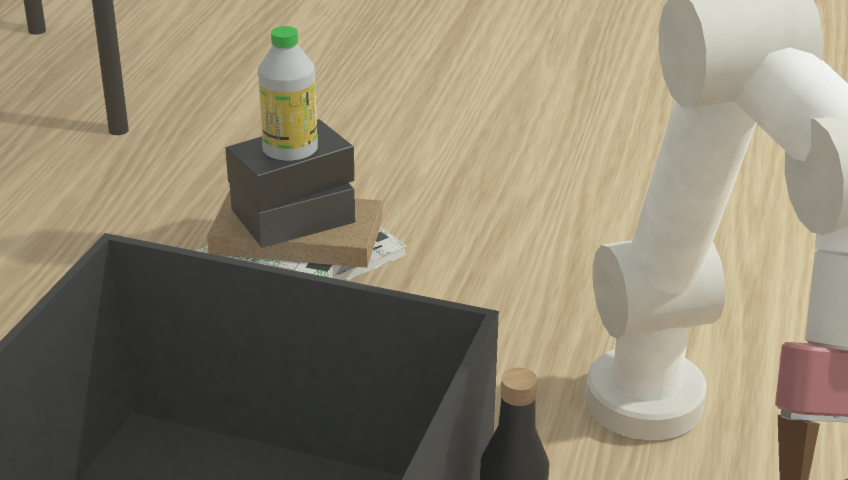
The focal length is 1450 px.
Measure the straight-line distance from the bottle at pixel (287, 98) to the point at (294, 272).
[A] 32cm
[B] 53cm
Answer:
A
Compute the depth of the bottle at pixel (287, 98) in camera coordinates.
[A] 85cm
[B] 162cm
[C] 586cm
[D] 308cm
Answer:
B
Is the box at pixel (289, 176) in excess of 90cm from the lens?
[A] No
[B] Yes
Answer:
B
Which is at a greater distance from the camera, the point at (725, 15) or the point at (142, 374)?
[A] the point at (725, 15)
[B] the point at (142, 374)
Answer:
B
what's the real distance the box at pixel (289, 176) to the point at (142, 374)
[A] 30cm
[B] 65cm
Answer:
A
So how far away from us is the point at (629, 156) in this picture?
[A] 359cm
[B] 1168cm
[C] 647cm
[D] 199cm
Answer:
D
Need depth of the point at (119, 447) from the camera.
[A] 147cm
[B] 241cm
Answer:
A
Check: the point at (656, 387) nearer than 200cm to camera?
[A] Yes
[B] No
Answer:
A
